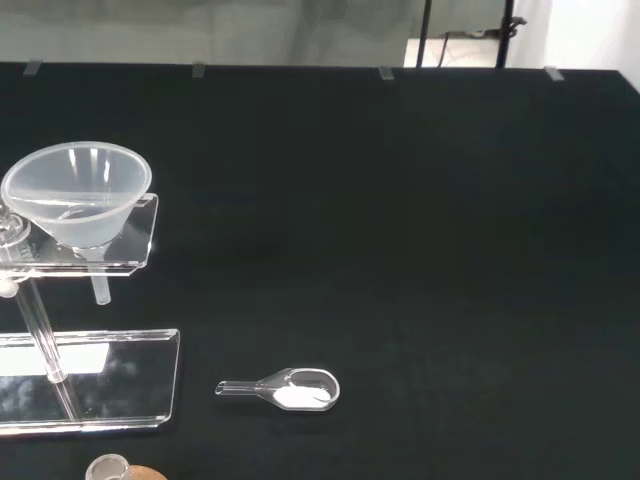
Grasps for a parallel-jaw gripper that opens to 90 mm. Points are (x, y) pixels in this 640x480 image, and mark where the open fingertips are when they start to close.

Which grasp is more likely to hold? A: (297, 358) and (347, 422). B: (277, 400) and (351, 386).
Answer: A

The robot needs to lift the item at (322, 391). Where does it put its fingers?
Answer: [[299, 364], [331, 425]]

